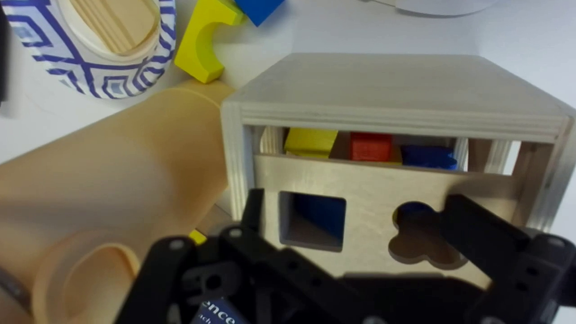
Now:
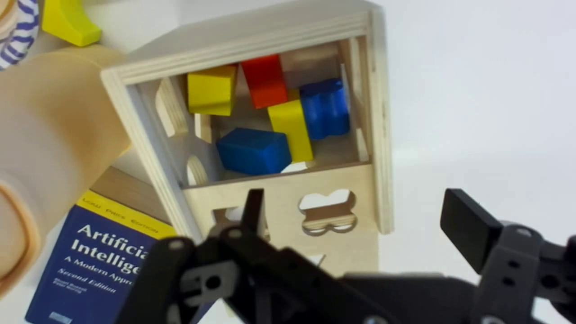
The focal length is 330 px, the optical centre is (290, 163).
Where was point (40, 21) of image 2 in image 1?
[173, 56]
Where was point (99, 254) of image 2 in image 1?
hidden
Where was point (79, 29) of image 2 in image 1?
[207, 67]
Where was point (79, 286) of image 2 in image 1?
hidden
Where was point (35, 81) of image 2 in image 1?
[163, 122]
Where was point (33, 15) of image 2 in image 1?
[169, 50]
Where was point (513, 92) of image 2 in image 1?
out of view
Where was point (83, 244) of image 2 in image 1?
hidden
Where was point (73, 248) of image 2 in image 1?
hidden
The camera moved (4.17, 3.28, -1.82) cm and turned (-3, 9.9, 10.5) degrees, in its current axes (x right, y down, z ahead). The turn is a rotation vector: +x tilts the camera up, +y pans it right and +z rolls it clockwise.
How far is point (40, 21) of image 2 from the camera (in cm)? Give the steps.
In image 1: (173, 56)
Lens distortion: small
With the camera's turn undone = (173, 56) rotated by (3, -9.9, -10.5) degrees = (79, 58)
Disparity in x = 79 - 40 = 39 px
Pixels from centre = 79 - 290 = -211 px
Depth = (focal length * move right - pixels from centre * move ahead) / disparity = (330 * 4.17 - (-211) * (-1.82)) / 39 = (1376.1 - 384.02) / 39 = 992.08 / 39 = 25.4 cm
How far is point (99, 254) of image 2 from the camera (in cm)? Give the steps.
In image 1: hidden, so can't triangulate
Depth ~ 34.3 cm
